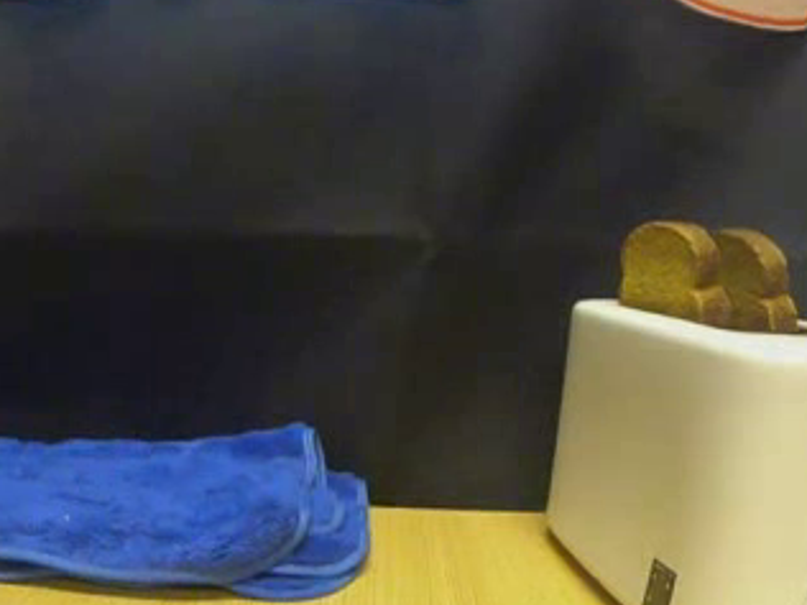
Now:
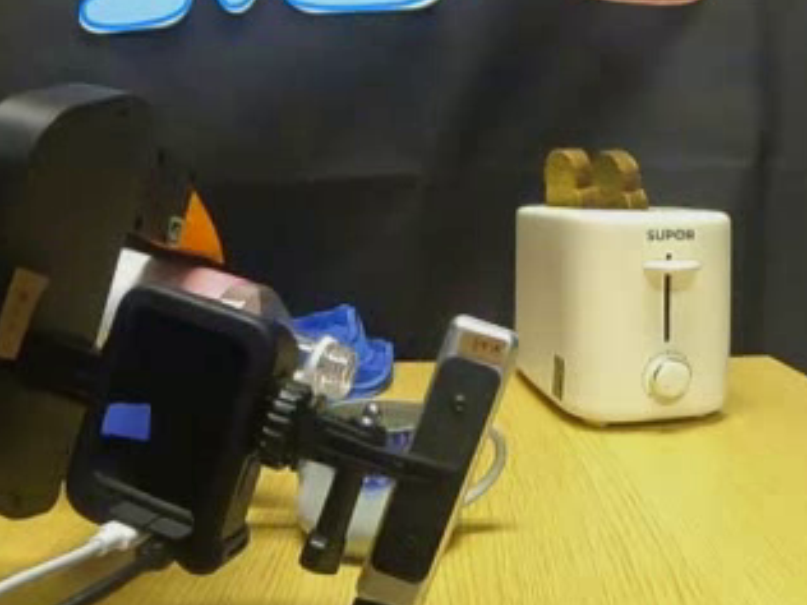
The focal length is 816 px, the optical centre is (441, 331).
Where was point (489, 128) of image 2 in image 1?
[530, 179]
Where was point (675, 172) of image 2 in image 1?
[771, 257]
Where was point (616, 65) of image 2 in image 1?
[702, 104]
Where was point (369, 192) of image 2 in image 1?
[348, 259]
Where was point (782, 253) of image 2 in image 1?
out of view
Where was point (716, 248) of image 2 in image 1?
out of view
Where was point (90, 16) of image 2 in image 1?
out of view
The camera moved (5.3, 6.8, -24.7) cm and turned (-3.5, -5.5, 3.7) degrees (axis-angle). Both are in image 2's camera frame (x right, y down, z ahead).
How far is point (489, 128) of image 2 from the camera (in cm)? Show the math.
In image 1: (530, 179)
Lens distortion: too large to triangulate
Depth by eye ~ 74.5 cm
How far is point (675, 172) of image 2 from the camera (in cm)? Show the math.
In image 1: (771, 257)
Lens distortion: too large to triangulate
Depth by eye ~ 77.2 cm
